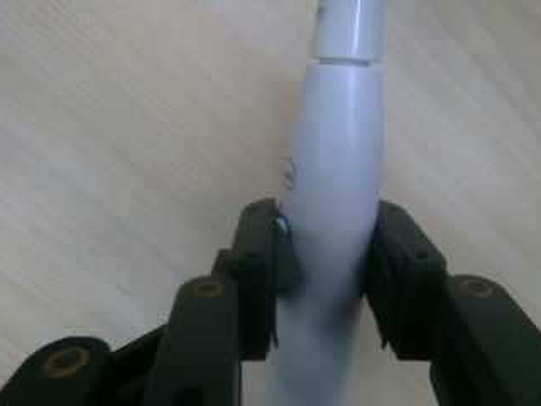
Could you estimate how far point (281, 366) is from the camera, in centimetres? 10 cm
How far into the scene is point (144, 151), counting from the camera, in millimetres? 133 mm
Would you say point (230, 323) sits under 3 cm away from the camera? No
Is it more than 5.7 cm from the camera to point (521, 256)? Yes
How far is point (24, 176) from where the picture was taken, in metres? 0.13 m
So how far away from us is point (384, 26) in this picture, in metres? 0.13 m
